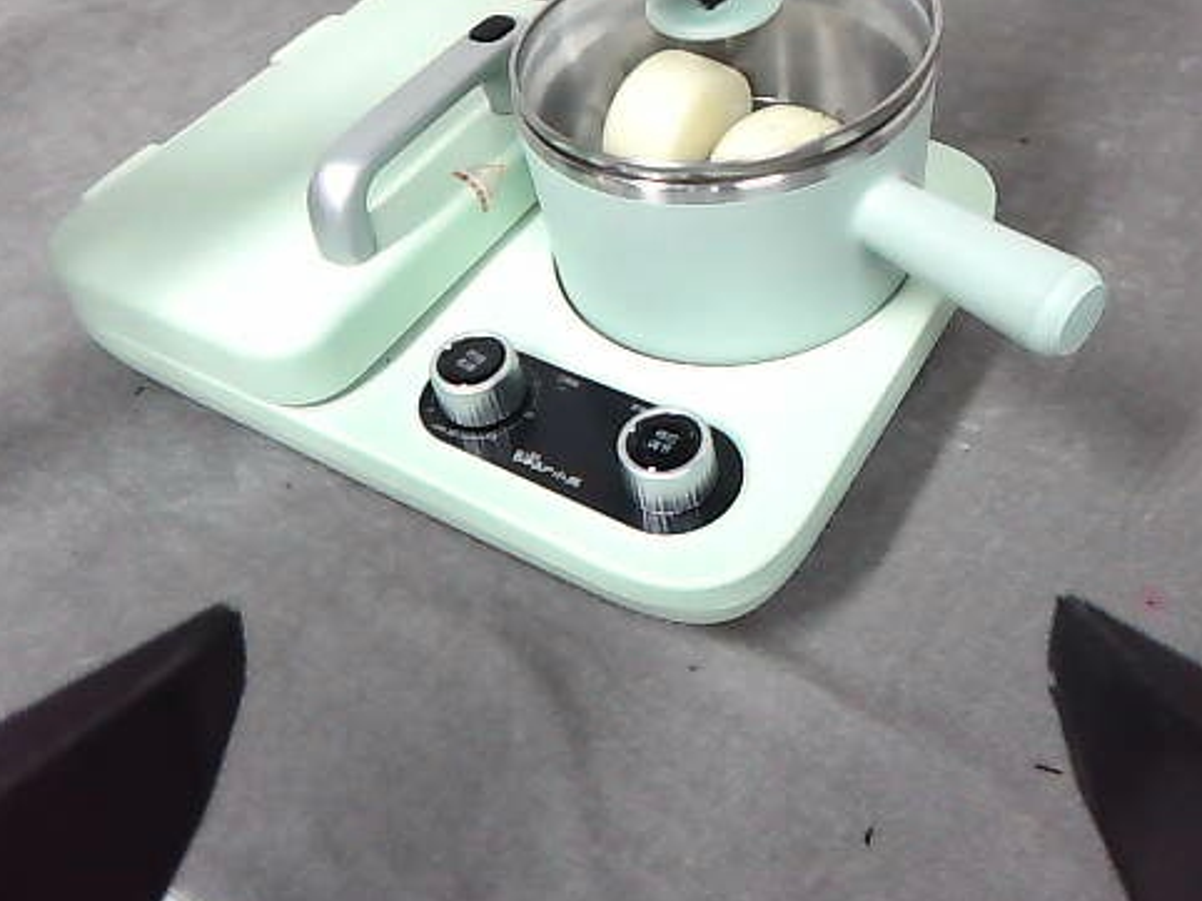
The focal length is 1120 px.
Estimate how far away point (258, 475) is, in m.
0.492
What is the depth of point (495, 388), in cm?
41.0
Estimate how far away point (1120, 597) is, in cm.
40.0
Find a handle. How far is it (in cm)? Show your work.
Location: (480, 58)
Edge pixels: (317, 238), (514, 29)
Apparent size = √((514 − 317)² + (238 − 29)²) = 287 px
Actual size ≈ 12.3 cm
Depth = focal length × actual size / apparent size = 1120 × 12.3 / 287 = 48.0 cm
